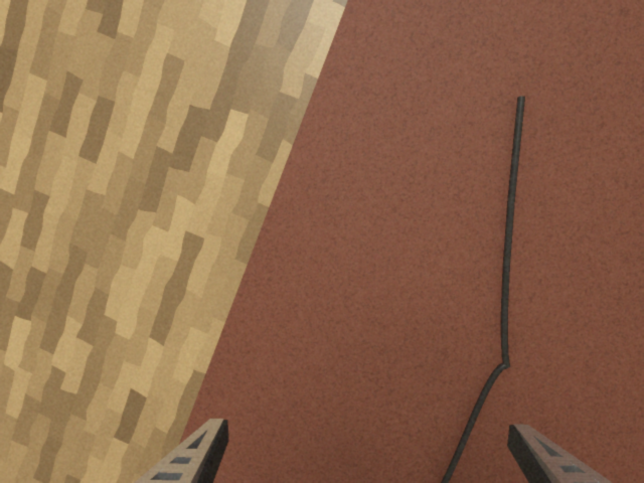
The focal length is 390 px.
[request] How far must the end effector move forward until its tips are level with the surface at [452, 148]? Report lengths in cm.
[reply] 9.5 cm
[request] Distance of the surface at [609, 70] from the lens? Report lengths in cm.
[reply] 18.4 cm
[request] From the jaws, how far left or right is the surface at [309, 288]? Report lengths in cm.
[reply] 2.4 cm left
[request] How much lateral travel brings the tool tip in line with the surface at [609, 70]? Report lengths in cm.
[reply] 11.7 cm right
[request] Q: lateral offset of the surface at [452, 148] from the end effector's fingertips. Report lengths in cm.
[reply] 4.8 cm right
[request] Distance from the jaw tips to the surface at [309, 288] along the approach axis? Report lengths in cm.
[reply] 9.6 cm
